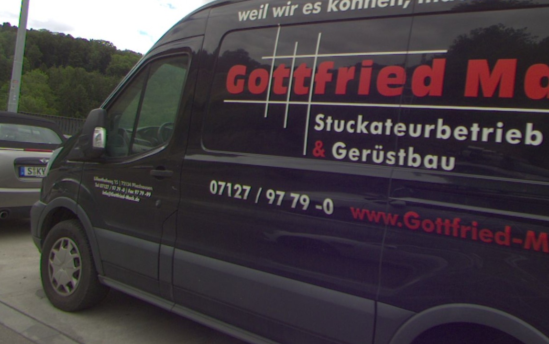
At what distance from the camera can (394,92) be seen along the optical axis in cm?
223

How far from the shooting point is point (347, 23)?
94.5 inches

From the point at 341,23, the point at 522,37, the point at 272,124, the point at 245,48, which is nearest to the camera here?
the point at 522,37

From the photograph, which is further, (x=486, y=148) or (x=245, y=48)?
(x=245, y=48)

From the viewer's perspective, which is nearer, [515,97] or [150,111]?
[515,97]

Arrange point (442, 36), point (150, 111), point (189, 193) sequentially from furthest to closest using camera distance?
point (150, 111), point (189, 193), point (442, 36)

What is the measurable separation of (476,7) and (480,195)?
2.67 ft

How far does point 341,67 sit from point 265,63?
0.53m

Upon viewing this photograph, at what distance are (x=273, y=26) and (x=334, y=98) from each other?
2.15 feet

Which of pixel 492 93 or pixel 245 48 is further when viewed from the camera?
pixel 245 48

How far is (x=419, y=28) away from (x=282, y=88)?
86cm

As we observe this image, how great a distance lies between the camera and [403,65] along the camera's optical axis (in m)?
2.21

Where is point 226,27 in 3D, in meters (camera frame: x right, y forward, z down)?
(-0.29, 2.95, -0.86)

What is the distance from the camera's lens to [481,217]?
1938mm

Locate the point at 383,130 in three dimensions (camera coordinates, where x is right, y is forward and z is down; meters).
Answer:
(0.54, 2.27, -0.20)

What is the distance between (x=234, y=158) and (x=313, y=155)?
50 cm

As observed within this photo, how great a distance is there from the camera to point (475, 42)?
1968 millimetres

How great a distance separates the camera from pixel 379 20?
235 centimetres

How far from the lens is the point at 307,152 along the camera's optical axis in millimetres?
2517

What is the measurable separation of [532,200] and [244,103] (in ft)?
5.69

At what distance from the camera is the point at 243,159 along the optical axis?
2768mm

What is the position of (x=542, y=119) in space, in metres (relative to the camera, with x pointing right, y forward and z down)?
(1.10, 1.80, -0.21)

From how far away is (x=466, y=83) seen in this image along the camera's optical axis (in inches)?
80.0
